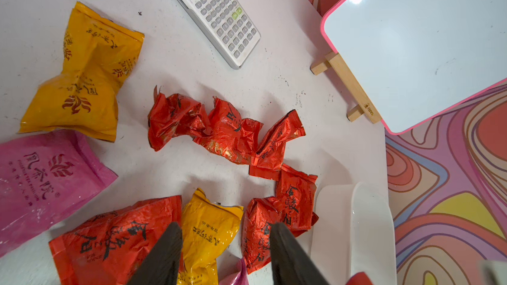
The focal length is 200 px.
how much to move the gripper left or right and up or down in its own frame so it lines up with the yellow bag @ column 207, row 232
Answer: Go 1.6 cm left and 8.2 cm down.
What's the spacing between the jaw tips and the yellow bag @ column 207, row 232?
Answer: Distance is 10.2 cm.
